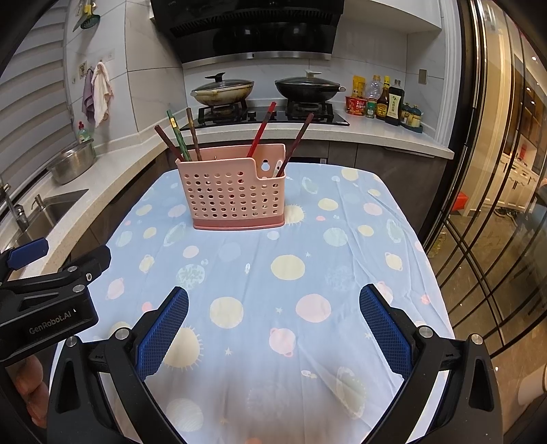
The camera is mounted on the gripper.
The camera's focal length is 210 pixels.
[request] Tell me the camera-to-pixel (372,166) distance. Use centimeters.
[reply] around 81.6 cm
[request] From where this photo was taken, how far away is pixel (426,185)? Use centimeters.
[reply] around 85.1 cm
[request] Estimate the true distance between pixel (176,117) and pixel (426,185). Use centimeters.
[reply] around 142.2 cm
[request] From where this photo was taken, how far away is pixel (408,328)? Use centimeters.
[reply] around 6.3 cm
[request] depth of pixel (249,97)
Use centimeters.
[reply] around 113.5 cm
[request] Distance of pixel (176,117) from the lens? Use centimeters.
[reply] around 102.0 cm
